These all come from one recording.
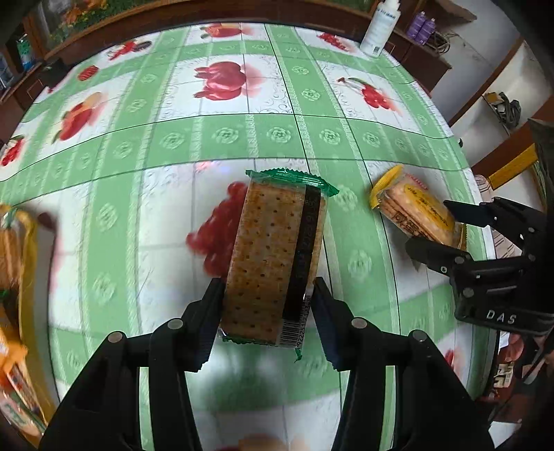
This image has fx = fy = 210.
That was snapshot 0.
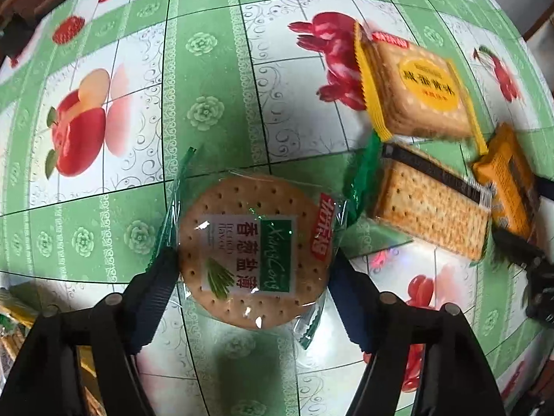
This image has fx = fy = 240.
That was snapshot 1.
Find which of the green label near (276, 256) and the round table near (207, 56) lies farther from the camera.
I think the round table.
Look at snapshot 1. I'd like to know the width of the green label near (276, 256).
1.3 centimetres wide.
